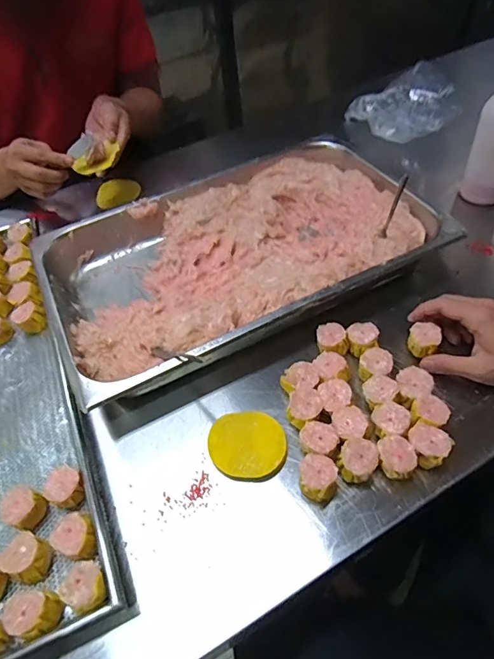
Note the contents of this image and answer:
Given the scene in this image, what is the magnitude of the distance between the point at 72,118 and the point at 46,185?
0.347 meters

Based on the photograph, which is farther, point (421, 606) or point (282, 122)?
point (282, 122)

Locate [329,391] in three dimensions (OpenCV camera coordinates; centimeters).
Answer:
(9.1, 6.8, 48.1)

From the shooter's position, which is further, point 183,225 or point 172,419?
point 183,225

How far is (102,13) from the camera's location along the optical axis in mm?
835

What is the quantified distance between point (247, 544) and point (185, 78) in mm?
1494

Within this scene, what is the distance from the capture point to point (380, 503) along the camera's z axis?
1.417 feet

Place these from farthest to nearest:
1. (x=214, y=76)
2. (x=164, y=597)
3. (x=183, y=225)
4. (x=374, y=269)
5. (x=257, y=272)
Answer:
1. (x=214, y=76)
2. (x=183, y=225)
3. (x=257, y=272)
4. (x=374, y=269)
5. (x=164, y=597)

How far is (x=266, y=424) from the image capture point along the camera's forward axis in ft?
1.587

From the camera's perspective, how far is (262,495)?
1.465 feet

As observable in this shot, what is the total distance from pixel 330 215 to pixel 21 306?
47.9 cm

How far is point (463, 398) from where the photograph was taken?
492 millimetres

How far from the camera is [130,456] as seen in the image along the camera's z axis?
0.488 m

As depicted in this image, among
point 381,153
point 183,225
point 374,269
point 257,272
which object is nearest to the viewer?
point 374,269

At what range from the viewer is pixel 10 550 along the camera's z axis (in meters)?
0.404

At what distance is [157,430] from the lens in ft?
1.647

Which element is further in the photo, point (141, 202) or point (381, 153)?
point (381, 153)

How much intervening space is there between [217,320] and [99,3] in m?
0.714

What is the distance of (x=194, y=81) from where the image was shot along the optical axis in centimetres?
147.0

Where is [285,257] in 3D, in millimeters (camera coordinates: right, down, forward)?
(53, -101, 609)

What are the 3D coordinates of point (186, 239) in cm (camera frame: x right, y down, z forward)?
(-9.0, -13.5, 65.2)

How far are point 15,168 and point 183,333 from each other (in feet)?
1.305

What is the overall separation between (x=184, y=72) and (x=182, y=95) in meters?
0.102
